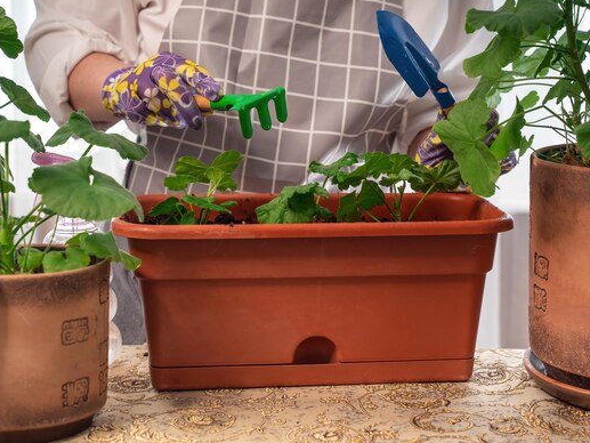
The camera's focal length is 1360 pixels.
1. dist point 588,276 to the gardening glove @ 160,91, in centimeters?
62.4 cm
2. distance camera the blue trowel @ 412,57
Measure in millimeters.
1360 mm
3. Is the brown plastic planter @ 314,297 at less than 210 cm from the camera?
Yes
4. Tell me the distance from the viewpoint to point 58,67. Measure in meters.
1.831 m
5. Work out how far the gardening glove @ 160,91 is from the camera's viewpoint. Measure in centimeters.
161.5 cm
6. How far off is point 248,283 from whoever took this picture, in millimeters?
1253 mm
